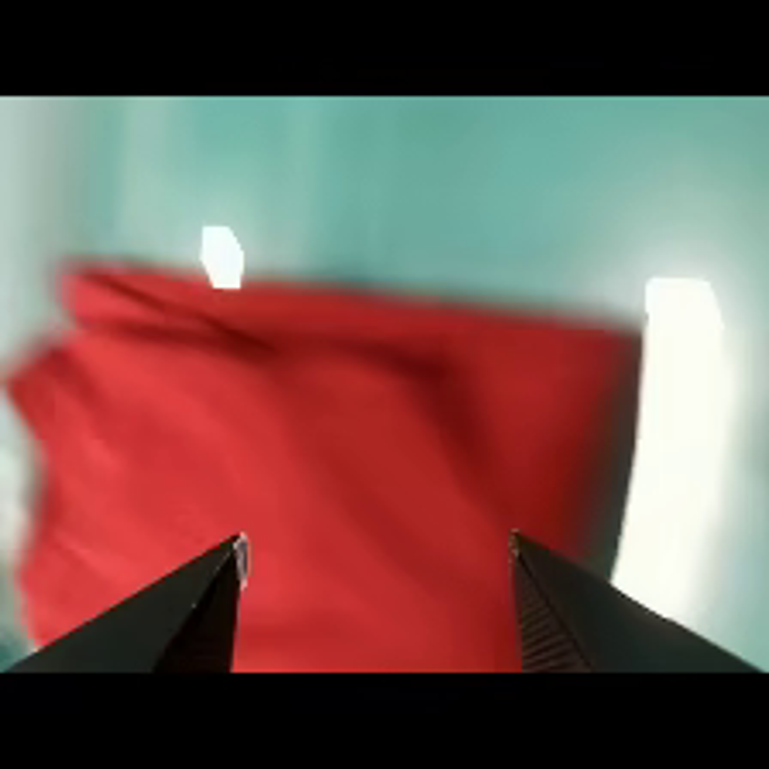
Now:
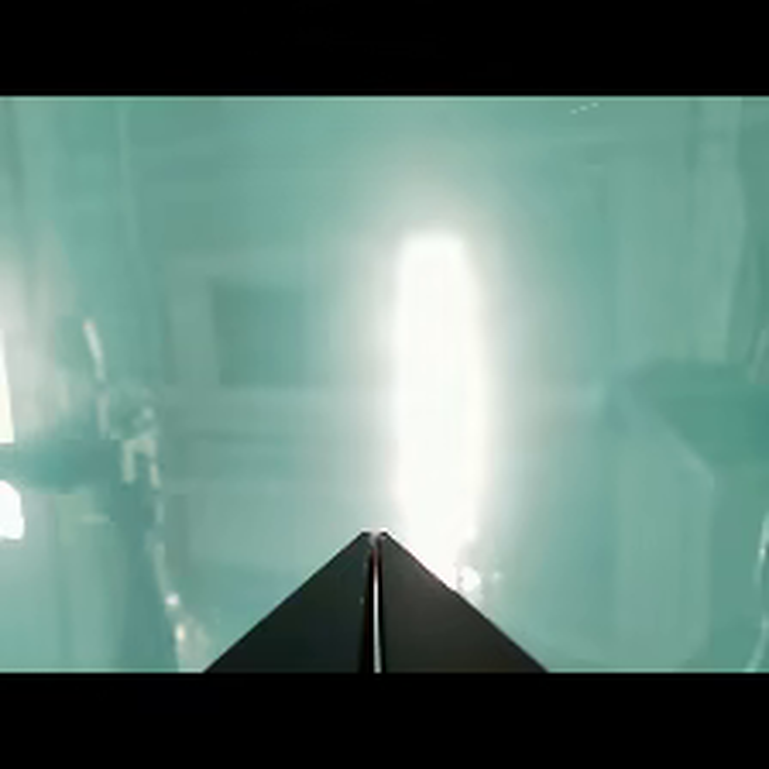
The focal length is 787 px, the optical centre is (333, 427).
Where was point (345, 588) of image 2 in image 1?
on the gripper
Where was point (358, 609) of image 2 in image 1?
on the gripper
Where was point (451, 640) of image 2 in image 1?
on the gripper
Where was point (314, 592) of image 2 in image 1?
on the gripper
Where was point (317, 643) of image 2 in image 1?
on the gripper
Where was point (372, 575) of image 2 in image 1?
on the gripper
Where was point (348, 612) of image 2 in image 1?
on the gripper
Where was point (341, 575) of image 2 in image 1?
on the gripper
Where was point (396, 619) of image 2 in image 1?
on the gripper
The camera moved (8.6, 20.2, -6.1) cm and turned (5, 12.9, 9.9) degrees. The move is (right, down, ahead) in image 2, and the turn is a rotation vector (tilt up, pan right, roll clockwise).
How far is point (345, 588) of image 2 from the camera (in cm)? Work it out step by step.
In image 1: it moves with the camera, so can't triangulate
Depth by eye ≈ 13.2 cm
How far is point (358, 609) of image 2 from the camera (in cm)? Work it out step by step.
In image 1: it moves with the camera, so can't triangulate
Depth by eye ≈ 12.6 cm
